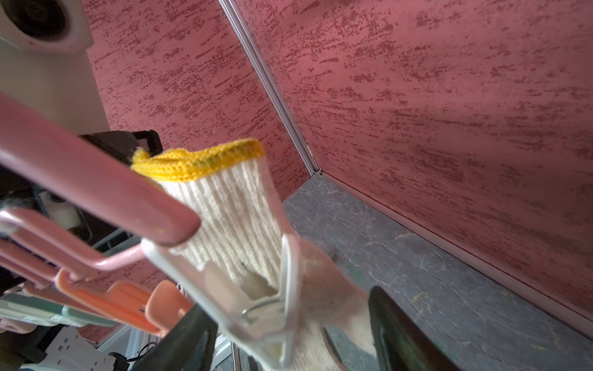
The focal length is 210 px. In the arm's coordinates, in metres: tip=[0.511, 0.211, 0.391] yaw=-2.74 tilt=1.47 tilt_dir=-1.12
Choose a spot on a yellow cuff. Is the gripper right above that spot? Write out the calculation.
Yellow cuff: at (198, 161)
Spot straight below the gripper: (294, 300)
Gap right in the picture ≈ -0.001 m
Gap up in the picture ≈ 0.009 m
Picture right, in the arm's axes = (cos(yaw), sin(yaw)) = (cos(-2.74), sin(-2.74)) = (-0.920, -0.391)
Picture up, in the arm's axes = (-sin(yaw), cos(yaw)) = (0.391, -0.920)
Move = gap right × picture right + gap up × picture up = -0.001 × (-0.920, -0.391) + 0.009 × (0.391, -0.920) = (0.004, -0.008) m
New position = tip + move = (0.511, 0.211) + (0.004, -0.008) = (0.515, 0.203) m
Length of the move = √(0.004² + (-0.008)²) = 0.009 m
Lined up (within 0.02 m)? 0.009 < 0.02, so yes
